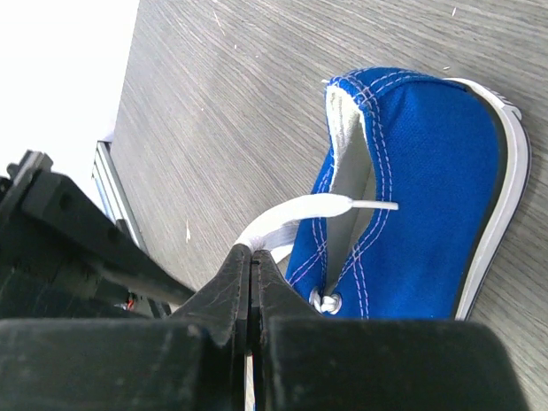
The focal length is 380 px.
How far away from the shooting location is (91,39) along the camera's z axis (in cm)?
59.0

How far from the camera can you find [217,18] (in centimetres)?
34.9

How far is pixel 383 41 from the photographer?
20.7 cm

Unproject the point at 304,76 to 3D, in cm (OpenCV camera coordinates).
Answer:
(2.0, -8.5, 25.5)

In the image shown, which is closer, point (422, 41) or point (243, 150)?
point (422, 41)

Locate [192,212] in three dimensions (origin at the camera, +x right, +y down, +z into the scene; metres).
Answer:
(-0.084, 0.007, 0.389)

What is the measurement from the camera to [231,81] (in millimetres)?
328

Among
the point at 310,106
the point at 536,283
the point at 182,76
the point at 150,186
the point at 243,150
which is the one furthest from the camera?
the point at 150,186

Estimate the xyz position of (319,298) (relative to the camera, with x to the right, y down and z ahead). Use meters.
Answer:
(0.020, 0.042, 0.173)

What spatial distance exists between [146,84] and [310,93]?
32.3 centimetres

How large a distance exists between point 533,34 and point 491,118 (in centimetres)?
4.5

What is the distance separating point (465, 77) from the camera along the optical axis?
17.2cm

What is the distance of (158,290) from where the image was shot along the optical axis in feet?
0.653

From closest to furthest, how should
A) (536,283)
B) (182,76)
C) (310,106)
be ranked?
1. (536,283)
2. (310,106)
3. (182,76)

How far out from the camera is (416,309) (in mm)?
156

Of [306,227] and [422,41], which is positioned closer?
[306,227]

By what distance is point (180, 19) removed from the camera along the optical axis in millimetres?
415

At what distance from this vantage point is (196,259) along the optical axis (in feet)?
1.255

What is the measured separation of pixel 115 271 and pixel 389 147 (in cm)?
13.8

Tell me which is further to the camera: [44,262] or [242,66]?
[242,66]

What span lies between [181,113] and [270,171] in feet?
0.570

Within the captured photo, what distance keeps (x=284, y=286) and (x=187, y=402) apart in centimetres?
6.5

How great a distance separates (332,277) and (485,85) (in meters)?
0.106
